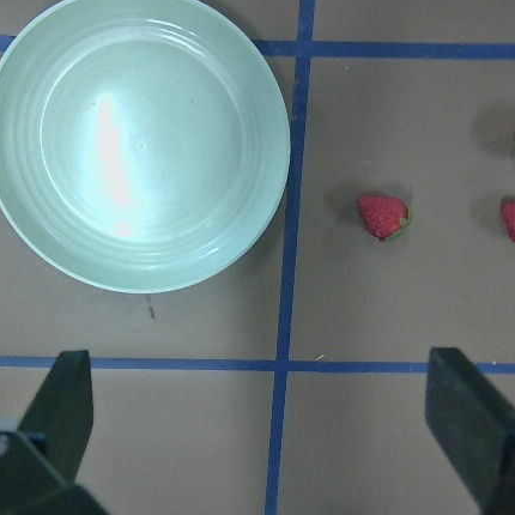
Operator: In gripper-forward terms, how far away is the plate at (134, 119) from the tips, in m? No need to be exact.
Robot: About 0.23 metres.
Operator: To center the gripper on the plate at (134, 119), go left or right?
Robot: Left.
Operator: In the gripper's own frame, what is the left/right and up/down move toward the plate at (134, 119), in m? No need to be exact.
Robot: 0.07 metres to the left; 0.06 metres up.
